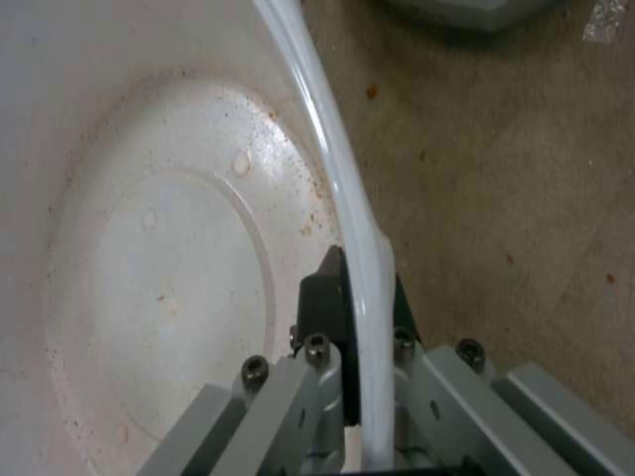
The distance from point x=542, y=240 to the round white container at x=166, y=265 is 65.2 centimetres.
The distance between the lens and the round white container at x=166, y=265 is 19.9 centimetres.
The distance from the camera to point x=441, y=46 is 63.1 centimetres.
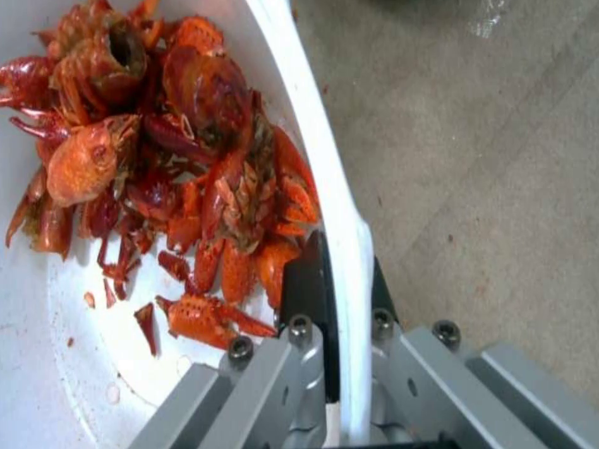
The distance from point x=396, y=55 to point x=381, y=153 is 15.7 centimetres.
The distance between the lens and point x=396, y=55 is 65.0 centimetres.
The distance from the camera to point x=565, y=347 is 62.4 centimetres.
